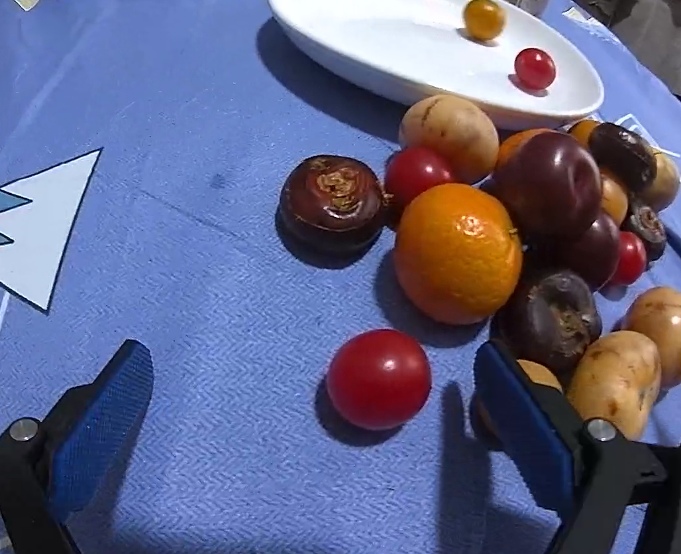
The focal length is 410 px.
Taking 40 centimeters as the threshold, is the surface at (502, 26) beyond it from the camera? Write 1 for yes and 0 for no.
0

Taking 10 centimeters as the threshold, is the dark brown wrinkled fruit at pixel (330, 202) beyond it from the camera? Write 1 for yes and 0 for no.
1

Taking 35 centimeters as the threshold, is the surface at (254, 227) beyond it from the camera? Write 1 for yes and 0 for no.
0

